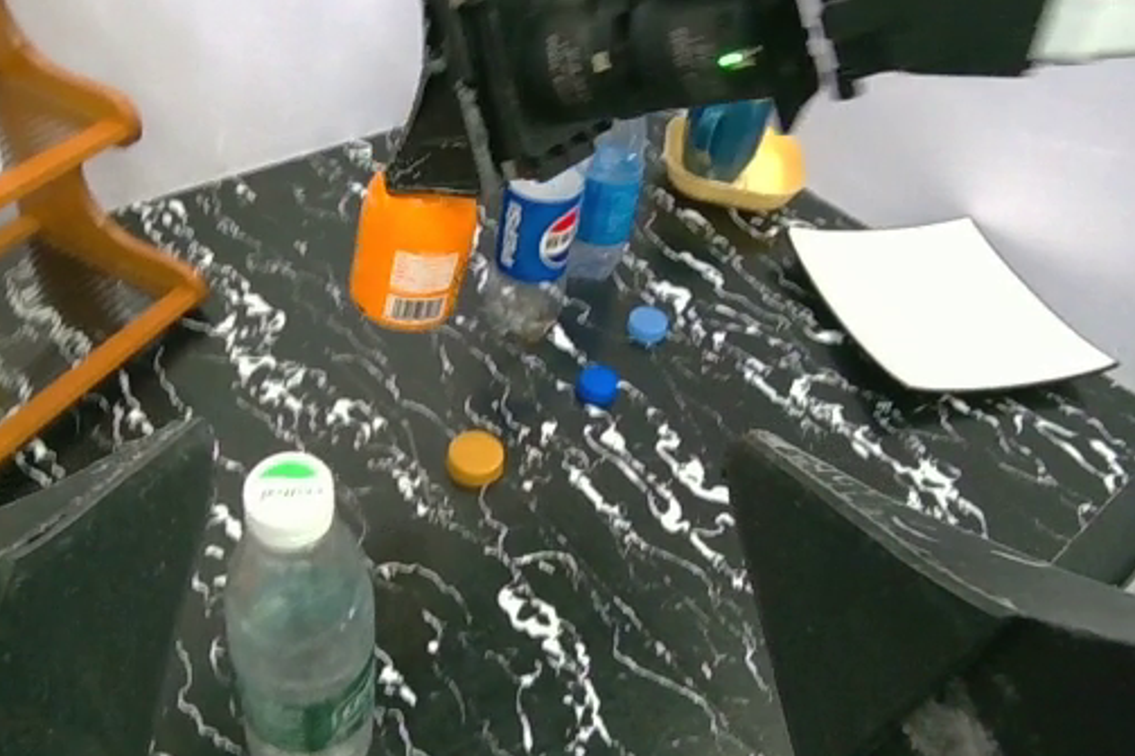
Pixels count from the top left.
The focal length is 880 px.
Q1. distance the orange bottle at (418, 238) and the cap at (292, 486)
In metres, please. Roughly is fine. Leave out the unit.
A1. 0.19

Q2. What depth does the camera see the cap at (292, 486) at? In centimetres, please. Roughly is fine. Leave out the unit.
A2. 32

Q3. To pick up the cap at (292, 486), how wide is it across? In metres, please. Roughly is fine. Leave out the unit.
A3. 0.03

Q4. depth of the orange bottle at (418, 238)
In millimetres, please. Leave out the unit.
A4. 465

